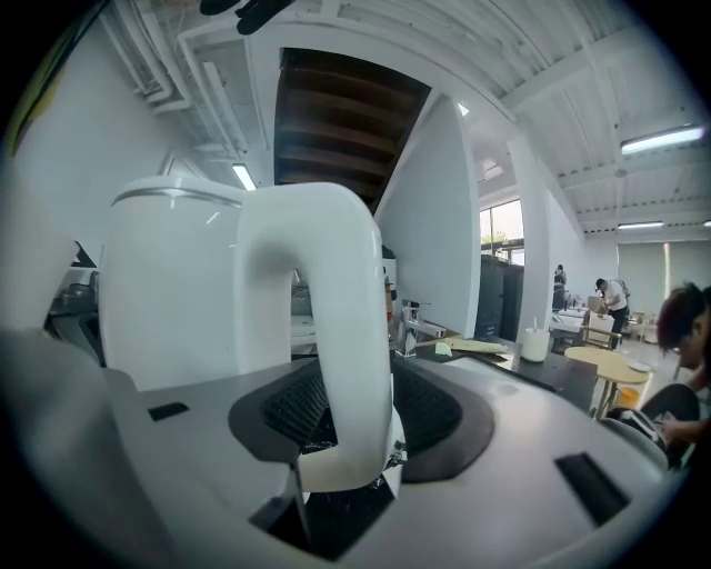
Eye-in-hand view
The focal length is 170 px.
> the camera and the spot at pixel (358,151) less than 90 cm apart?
No.
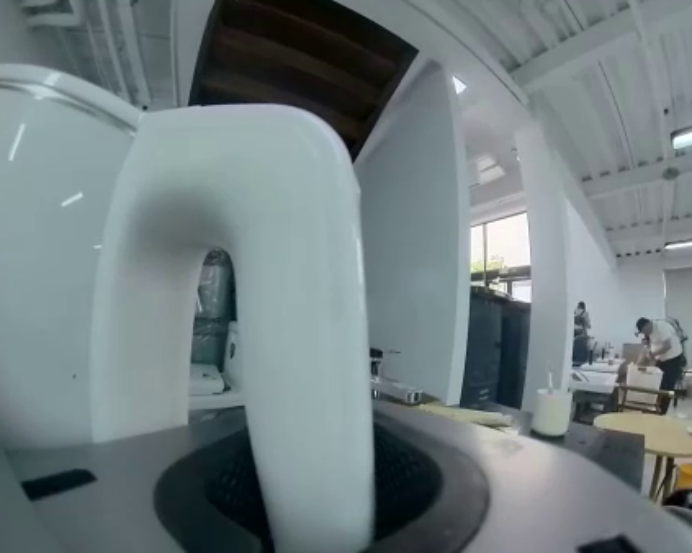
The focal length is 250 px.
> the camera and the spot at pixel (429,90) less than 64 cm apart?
No.
